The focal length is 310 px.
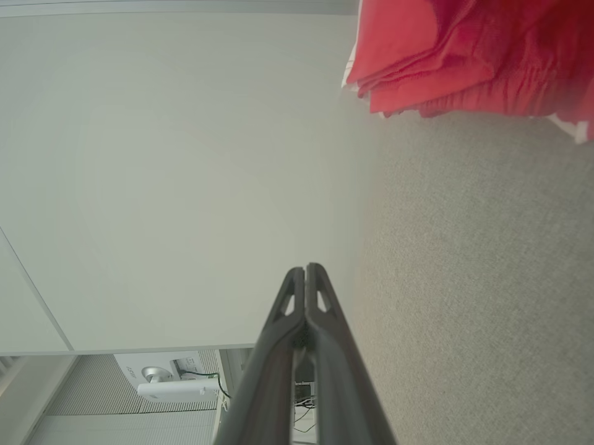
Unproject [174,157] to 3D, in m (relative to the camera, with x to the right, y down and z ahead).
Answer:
(-0.291, -0.151, 0.737)

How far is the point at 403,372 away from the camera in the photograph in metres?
0.288

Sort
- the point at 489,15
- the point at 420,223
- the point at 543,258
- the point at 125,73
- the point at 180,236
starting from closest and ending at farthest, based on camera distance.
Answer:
the point at 489,15 → the point at 543,258 → the point at 420,223 → the point at 125,73 → the point at 180,236

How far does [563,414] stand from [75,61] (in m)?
0.866

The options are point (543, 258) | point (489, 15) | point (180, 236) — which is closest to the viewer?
point (489, 15)

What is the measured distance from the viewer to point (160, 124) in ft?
2.300

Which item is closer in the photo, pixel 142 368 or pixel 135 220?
pixel 135 220

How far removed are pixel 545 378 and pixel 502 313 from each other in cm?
3.7

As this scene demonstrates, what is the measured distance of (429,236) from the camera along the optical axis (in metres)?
0.239

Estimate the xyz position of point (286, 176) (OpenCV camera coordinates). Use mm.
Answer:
(-27, -111, 750)

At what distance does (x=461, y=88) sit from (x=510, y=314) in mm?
120

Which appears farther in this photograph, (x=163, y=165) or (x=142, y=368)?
(x=142, y=368)

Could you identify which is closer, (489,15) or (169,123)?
(489,15)

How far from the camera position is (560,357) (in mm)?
130

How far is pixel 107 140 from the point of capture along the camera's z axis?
0.705 meters

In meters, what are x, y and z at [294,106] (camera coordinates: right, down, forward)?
(-0.007, -0.250, 0.679)

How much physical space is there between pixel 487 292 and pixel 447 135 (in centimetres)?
11.3

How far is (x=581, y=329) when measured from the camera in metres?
0.121

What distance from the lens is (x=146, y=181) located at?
0.755 meters

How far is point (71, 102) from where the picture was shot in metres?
0.664

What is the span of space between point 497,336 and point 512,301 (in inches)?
1.01

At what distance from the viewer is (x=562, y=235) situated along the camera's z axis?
0.430 feet

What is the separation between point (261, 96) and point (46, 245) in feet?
2.188
